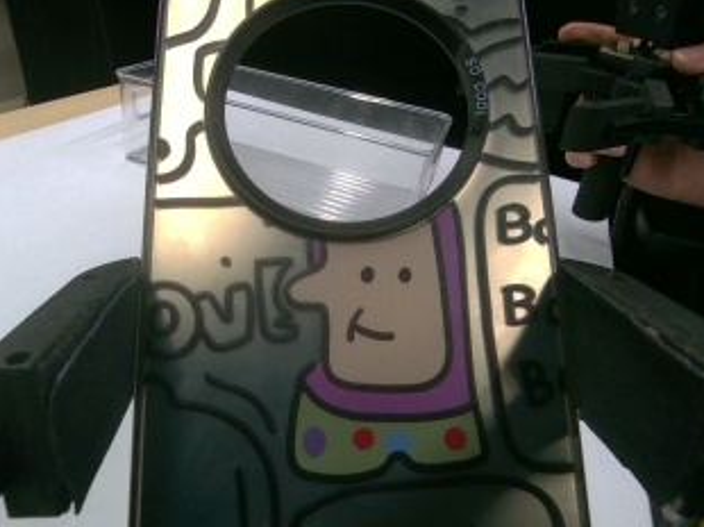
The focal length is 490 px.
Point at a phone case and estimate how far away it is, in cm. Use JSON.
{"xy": [353, 398], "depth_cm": 7.7}
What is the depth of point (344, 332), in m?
0.079
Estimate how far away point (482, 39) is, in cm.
9.2
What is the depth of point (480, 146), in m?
0.086
